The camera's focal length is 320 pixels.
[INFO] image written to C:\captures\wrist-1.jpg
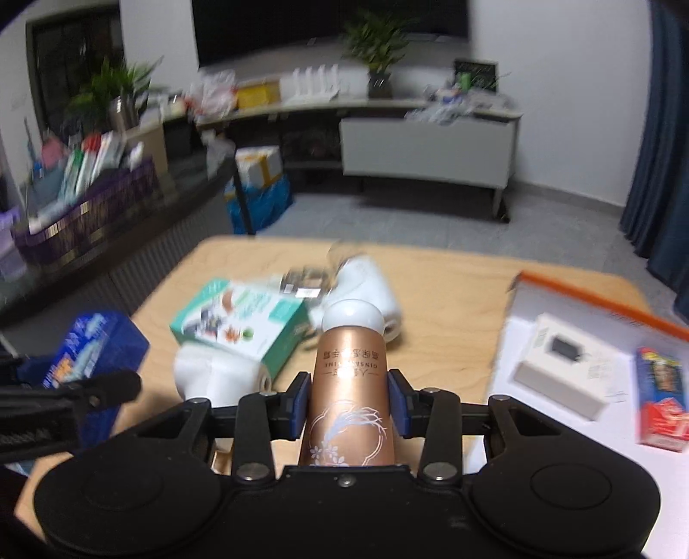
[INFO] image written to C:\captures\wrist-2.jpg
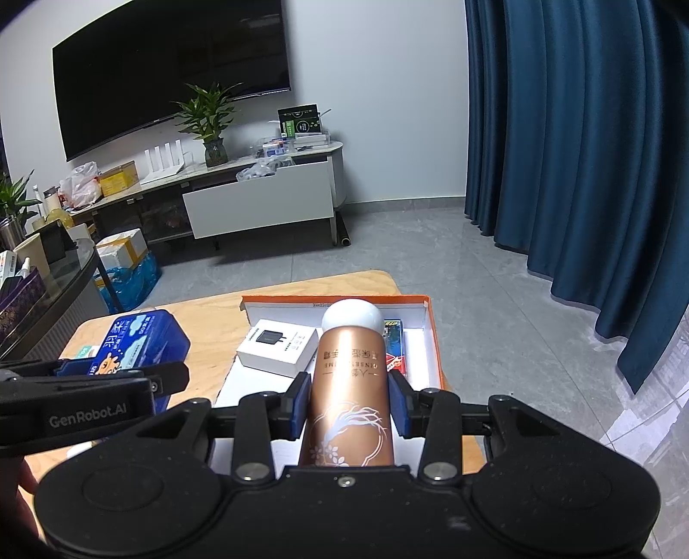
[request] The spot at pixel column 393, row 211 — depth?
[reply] 1.755 m
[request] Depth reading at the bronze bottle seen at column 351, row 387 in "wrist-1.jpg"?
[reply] 0.120 m
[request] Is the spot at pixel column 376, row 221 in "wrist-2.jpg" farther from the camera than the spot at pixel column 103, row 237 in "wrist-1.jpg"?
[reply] Yes
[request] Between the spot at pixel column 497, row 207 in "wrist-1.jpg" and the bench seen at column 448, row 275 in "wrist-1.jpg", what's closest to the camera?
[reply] The bench seen at column 448, row 275 in "wrist-1.jpg"
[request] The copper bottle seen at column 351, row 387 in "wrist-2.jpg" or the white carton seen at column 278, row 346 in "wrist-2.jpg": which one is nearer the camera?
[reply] The copper bottle
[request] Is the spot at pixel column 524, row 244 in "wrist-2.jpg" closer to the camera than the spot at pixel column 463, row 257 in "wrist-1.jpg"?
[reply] No
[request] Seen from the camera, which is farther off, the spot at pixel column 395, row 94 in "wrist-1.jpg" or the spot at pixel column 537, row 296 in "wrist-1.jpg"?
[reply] The spot at pixel column 395, row 94 in "wrist-1.jpg"
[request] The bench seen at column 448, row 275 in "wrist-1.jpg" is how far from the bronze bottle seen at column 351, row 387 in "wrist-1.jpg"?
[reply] 0.226 m
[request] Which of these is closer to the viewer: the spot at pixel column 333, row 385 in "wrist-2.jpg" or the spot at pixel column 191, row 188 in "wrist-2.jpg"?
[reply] The spot at pixel column 333, row 385 in "wrist-2.jpg"
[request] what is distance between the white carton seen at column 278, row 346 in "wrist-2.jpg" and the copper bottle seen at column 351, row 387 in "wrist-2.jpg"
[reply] 0.230 m
